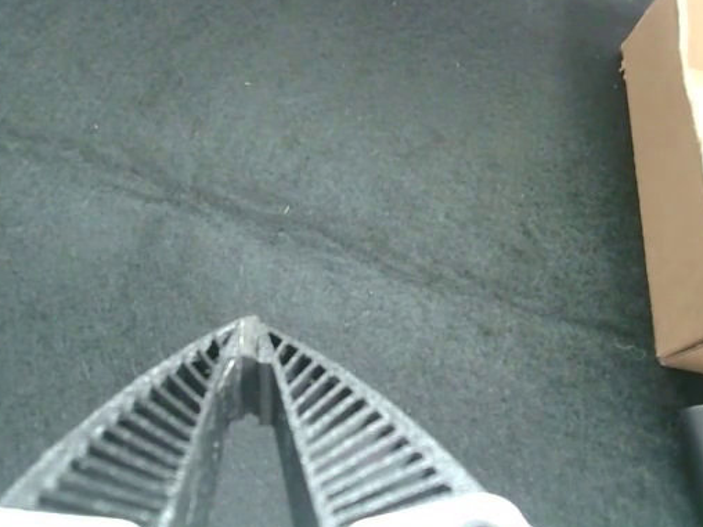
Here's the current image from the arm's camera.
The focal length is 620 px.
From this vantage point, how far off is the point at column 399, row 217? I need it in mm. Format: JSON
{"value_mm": 306}
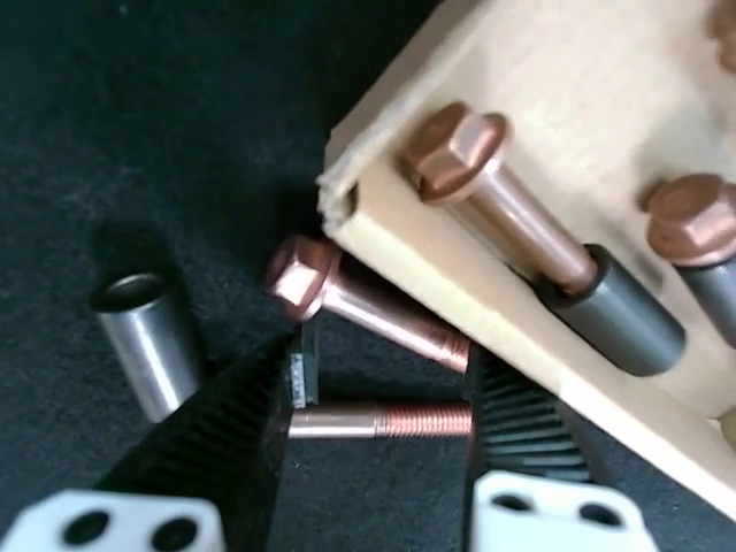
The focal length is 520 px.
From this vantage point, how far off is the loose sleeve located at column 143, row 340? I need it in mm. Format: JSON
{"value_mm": 133}
